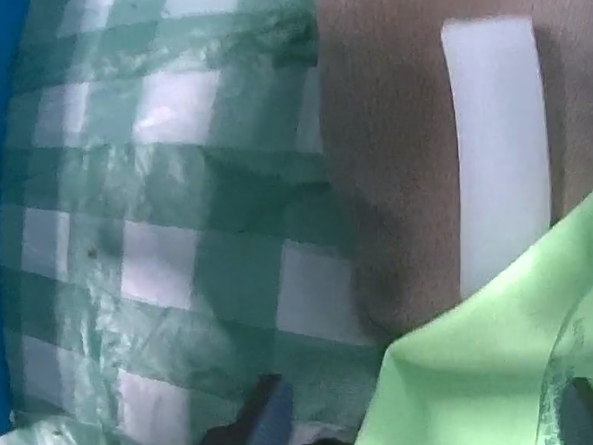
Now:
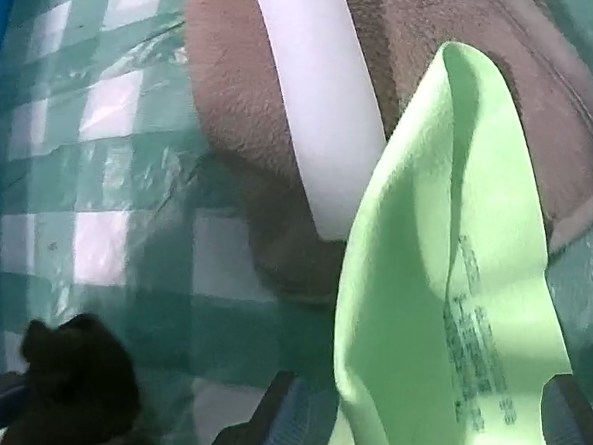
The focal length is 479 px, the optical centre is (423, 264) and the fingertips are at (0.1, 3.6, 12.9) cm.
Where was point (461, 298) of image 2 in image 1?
[559, 359]
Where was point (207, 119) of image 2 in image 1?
[341, 164]
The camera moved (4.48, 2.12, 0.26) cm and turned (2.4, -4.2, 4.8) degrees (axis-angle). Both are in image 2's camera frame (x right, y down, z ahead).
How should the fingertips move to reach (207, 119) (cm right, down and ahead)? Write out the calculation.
Same point in image 1: (341, 164)
Lens distortion: too large to triangulate
Depth ≈ 11.7 cm
Right of the camera ≈ -5.9 cm
Down from the camera ≈ -4.0 cm
Offset = (right, down, depth) - fingertips = (-5.9, -4.0, 11.7) - (0.1, 3.6, 12.9) = (-6.0, -7.6, -1.2) cm
Would closing now pinch that exact spot? no
